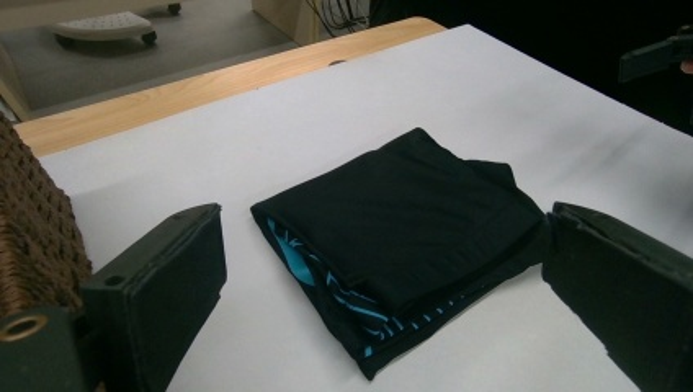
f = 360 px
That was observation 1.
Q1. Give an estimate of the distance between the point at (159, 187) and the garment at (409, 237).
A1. I'd say 8.6 in.

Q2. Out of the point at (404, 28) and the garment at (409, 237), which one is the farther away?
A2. The point at (404, 28) is further away.

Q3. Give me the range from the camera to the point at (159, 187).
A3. It's about 12.2 in away.

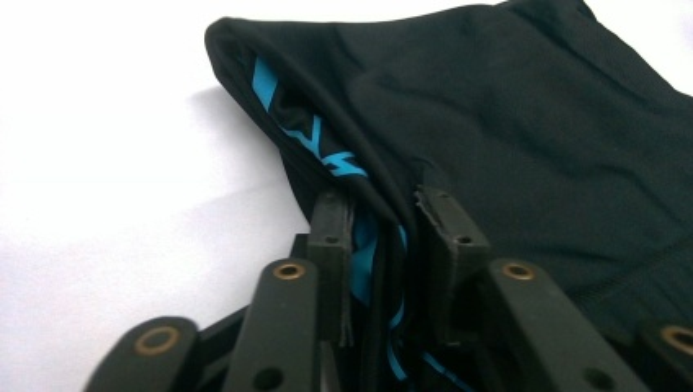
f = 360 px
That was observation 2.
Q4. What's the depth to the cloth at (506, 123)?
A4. It's about 6.2 in away.

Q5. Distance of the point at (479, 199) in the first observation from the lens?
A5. I'd estimate 11.4 in.

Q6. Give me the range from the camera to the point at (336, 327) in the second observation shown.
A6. About 3.0 in.

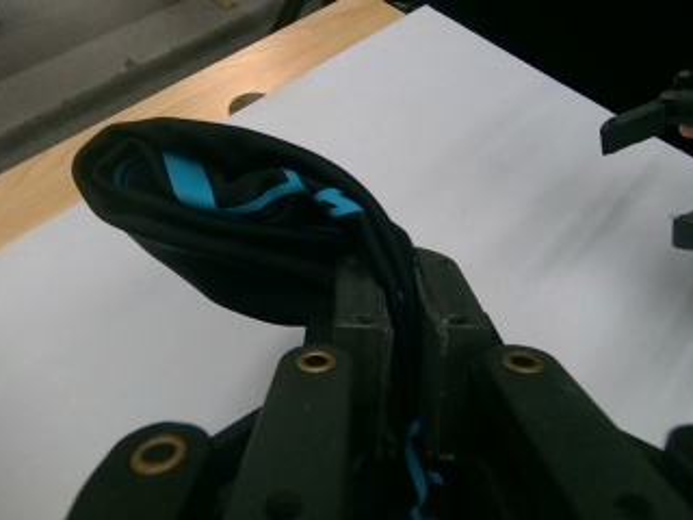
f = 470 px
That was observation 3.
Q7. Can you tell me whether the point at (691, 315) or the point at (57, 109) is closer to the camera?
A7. That's the point at (691, 315).

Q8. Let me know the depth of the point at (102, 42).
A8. Depth: 57.1 in.

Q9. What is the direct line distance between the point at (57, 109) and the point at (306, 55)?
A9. That's roughly 43.3 in.

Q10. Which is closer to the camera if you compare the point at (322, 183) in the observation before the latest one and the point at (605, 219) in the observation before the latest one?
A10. The closer one is the point at (322, 183) in the observation before the latest one.

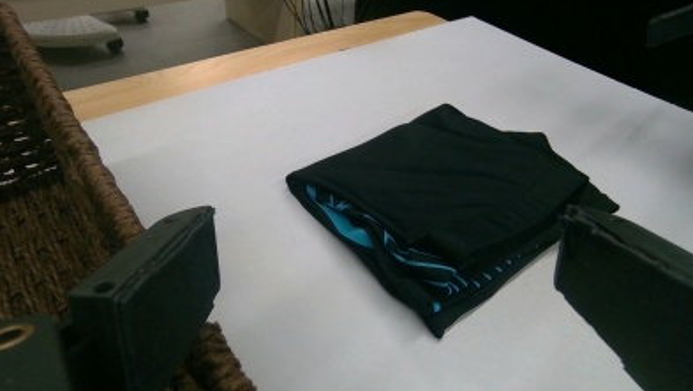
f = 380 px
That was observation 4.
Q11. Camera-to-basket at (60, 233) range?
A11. Its depth is about 9.4 in.

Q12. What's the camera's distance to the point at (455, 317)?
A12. About 9.2 in.

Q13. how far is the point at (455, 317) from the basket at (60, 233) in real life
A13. Roughly 9.9 in in a straight line.

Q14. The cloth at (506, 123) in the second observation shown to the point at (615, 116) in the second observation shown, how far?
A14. roughly 2.8 in

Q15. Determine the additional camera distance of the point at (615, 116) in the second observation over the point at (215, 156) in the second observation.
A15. That's about 2.3 in.

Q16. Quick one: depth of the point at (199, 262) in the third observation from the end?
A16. 4.2 in, roughly.

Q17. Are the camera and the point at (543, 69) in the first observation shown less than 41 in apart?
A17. yep

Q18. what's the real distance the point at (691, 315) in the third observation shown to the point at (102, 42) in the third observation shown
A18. approx 65.5 in

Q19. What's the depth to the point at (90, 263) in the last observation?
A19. The camera is 8.9 in from the point at (90, 263) in the last observation.

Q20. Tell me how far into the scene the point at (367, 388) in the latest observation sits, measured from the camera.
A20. Roughly 7.9 in from the viewpoint.

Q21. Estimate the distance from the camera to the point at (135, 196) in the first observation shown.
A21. Somewhere near 11.8 in.

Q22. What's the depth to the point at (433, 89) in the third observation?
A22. Around 18.7 in.

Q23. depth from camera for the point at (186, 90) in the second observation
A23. Maybe 4.9 in.

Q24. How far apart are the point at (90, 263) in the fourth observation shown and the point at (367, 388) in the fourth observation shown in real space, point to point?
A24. ~6.9 in

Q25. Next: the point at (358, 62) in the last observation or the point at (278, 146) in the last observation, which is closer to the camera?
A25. The nearer one is the point at (278, 146) in the last observation.

